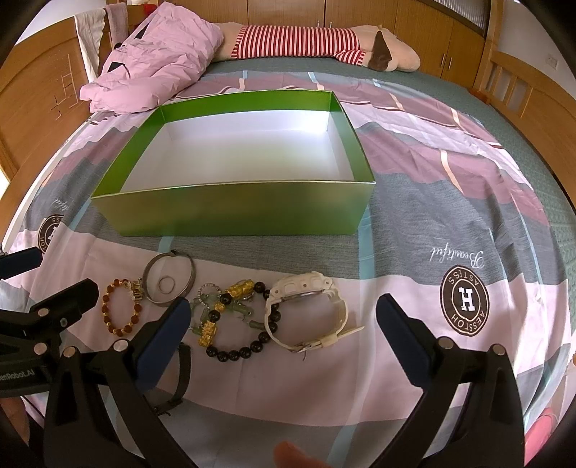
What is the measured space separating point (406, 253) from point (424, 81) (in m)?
1.012

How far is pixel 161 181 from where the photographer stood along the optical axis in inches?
10.75

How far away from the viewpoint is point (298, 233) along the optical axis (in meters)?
0.219

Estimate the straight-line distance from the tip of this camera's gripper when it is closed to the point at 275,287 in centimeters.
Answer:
3.1

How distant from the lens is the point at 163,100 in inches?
17.47

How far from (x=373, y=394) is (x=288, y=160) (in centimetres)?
28.5

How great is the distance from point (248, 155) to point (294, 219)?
0.492 feet

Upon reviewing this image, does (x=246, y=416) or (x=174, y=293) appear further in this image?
(x=174, y=293)

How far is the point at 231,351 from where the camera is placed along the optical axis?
159 millimetres

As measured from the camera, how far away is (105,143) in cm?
35.0

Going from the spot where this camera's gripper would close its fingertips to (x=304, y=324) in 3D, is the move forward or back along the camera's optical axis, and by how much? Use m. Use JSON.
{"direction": "forward", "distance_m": 0.046}

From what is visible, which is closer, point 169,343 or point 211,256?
point 169,343

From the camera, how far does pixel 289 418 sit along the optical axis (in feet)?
0.424

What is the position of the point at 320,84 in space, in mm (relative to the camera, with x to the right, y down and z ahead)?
(93, -386, 473)

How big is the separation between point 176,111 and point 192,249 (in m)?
0.238

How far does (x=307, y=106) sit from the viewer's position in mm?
295

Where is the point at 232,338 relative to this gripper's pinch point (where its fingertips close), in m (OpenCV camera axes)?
(-0.045, 0.050, 0.039)

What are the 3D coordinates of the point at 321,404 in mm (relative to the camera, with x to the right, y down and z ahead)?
(29, 134, 135)

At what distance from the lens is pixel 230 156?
0.296 metres

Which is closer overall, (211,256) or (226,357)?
(226,357)

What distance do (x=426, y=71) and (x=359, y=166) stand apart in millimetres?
1343

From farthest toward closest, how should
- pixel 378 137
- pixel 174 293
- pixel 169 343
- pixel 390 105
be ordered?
pixel 390 105, pixel 378 137, pixel 174 293, pixel 169 343

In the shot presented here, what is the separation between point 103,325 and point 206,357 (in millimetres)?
127

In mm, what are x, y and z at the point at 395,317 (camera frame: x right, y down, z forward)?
(49, 37, 85)

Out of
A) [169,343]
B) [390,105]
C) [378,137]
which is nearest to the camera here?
[169,343]

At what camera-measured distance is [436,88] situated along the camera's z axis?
0.642 meters

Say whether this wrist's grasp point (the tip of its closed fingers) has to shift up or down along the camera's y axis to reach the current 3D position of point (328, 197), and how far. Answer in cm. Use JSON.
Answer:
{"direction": "up", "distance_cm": 6.7}
